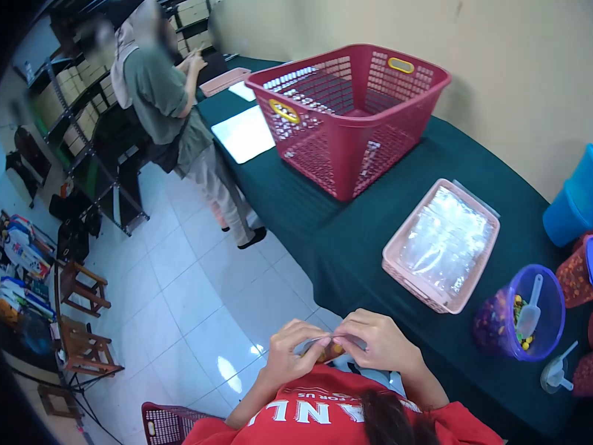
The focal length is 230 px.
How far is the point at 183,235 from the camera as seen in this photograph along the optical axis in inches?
63.50

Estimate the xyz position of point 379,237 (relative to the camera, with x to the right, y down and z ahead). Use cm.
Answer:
(20.7, 3.9, 54.6)

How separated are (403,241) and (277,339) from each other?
0.399m

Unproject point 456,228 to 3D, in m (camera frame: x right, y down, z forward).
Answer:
(0.398, 0.018, 0.468)

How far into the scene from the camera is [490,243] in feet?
1.392

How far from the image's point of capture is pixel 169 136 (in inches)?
27.35

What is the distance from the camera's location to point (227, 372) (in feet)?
3.700

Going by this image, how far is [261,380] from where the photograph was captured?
0.869 ft

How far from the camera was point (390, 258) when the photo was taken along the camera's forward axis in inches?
20.38

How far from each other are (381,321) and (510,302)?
28.9 cm

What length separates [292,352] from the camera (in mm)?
256

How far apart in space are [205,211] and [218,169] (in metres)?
0.815

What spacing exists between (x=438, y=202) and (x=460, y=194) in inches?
3.35

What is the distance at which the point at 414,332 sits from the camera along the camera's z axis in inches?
17.03

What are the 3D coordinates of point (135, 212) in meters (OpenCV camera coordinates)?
(-1.481, -0.073, 1.694)

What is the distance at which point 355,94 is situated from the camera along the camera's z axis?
2.679 ft
